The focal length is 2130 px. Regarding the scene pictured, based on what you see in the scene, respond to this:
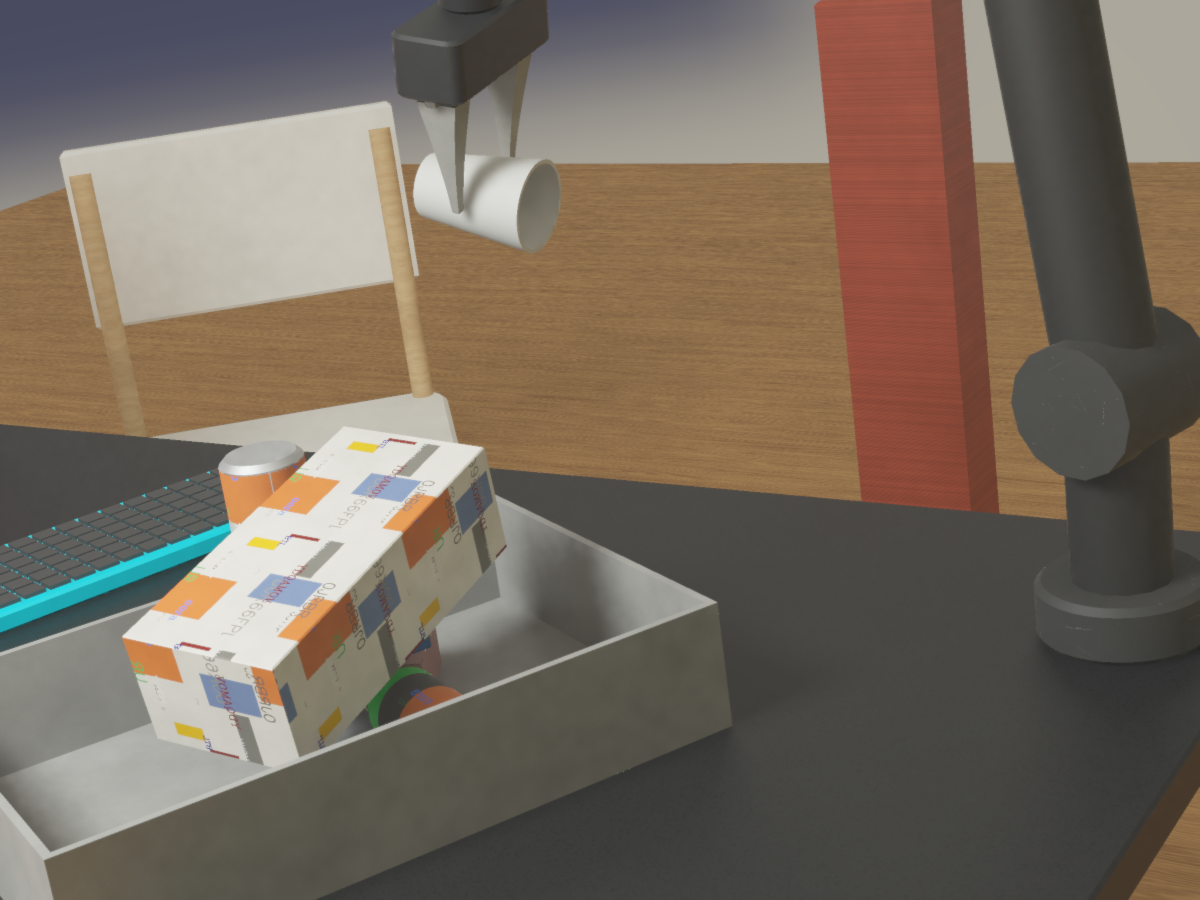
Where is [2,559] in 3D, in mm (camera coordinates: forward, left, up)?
(1539, 431, -79)

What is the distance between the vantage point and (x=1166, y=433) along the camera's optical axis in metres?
1.17

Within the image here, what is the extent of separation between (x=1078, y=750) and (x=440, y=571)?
1.155 ft

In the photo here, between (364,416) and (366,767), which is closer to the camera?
(366,767)

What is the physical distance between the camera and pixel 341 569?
1109mm

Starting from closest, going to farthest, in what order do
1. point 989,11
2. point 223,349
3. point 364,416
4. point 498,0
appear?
point 989,11, point 498,0, point 364,416, point 223,349

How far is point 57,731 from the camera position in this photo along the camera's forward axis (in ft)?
4.09

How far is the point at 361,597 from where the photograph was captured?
110.4 centimetres

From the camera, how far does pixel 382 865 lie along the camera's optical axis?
3.547ft

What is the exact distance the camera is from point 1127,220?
3.741 feet

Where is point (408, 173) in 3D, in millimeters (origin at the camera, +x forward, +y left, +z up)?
(6593, 592, 854)

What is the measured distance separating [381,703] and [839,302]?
354.9cm

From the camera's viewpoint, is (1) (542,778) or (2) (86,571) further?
(2) (86,571)

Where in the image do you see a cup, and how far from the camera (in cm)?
[496, 199], 149.7 cm

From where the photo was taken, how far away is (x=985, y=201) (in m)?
5.31

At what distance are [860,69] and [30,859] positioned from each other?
4.847ft

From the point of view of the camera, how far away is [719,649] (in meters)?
1.17

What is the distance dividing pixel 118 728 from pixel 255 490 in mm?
163
